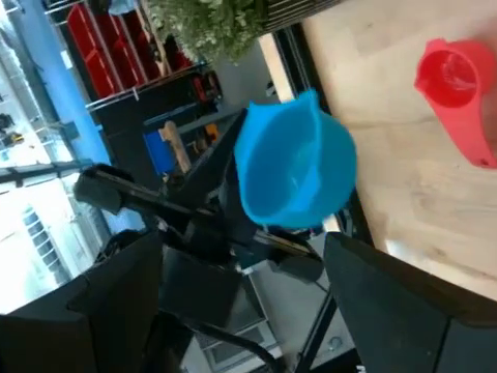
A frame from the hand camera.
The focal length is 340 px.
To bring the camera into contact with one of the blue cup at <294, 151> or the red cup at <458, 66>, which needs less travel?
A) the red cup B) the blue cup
B
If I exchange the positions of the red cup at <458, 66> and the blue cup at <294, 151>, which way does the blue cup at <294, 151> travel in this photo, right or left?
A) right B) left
A
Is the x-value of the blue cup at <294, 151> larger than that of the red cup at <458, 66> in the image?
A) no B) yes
A
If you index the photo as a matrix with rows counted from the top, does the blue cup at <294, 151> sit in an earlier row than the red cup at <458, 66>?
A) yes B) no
B
